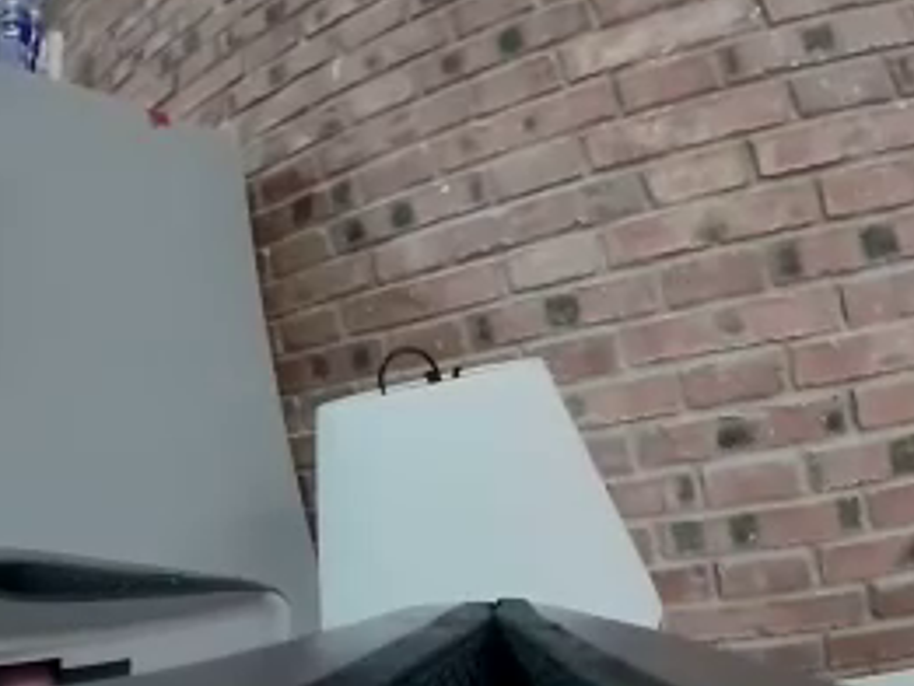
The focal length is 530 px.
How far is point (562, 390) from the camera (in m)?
0.619
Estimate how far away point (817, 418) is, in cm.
52.1
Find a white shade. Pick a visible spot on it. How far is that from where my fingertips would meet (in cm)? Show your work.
Where the fingertips would meet: pixel (464, 592), depth ~ 10.7 cm
White shade: pixel (460, 484), depth ~ 24.5 cm
Forward = object depth - fingertip depth = 24.5 - 10.7 = 13.8 cm
Right of the fingertips ~ -1.1 cm
Down from the fingertips ~ 1.4 cm
Total distance = sqrt(forward**2 + right**2 + down**2) = sqrt(13.8**2 + (-1.1)**2 + 1.4**2) = 13.9 cm
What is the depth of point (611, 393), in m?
0.599
